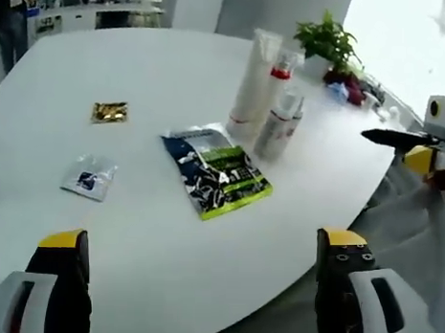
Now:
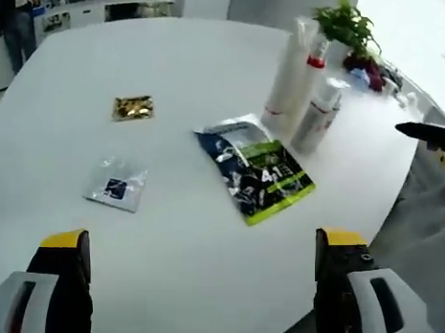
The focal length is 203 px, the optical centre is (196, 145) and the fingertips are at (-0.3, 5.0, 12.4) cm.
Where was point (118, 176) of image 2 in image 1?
[90, 170]
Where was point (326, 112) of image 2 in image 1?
[286, 120]
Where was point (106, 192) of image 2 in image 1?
[78, 183]
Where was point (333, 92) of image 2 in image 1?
[292, 101]
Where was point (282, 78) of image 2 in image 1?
[246, 89]
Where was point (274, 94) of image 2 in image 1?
[238, 103]
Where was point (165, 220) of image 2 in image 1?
[127, 210]
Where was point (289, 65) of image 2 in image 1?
[252, 77]
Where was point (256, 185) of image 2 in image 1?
[214, 185]
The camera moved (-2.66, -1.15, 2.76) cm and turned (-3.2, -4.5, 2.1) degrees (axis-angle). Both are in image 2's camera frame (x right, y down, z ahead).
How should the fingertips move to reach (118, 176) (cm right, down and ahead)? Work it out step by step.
In image 1: (90, 170)
Lens distortion: too large to triangulate
Depth by eye ≈ 22.0 cm
Right of the camera ≈ -9.0 cm
Down from the camera ≈ 3.5 cm
From the fingertips = (right, down, depth) − fingertips = (-9.0, 3.5, 22.0) − (-0.3, 5.0, 12.4) = (-8.7, -1.5, 9.6) cm
Between the fingers? no
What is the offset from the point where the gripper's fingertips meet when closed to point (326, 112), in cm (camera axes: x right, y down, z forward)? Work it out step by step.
In image 1: (286, 120)
Lens distortion: too large to triangulate
Depth by eye ≈ 22.8 cm
Right of the camera ≈ 17.4 cm
Down from the camera ≈ -4.5 cm
From the fingertips = (right, down, depth) − fingertips = (17.4, -4.5, 22.8) − (-0.3, 5.0, 12.4) = (17.7, -9.5, 10.4) cm
Between the fingers? no
